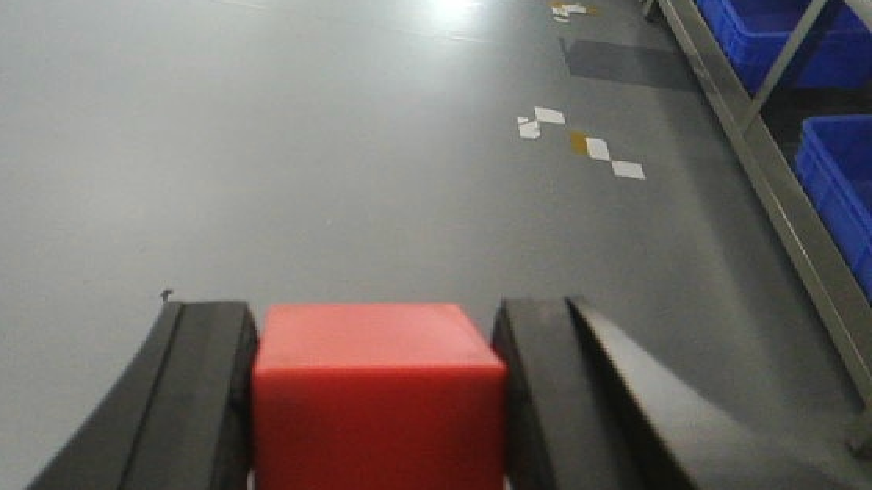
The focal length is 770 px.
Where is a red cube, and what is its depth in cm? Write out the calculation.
Pixel: (379, 395)
Opposite edges: (254, 423), (503, 423)
Apparent size = 503 - 254 = 249 px
Actual size ≈ 3.3 cm
Depth = focal length * actual size / apparent size = 770 * 3.3 / 249 = 10.2 cm
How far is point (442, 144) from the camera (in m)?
1.68
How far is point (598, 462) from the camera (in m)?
0.09
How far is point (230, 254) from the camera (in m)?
1.37
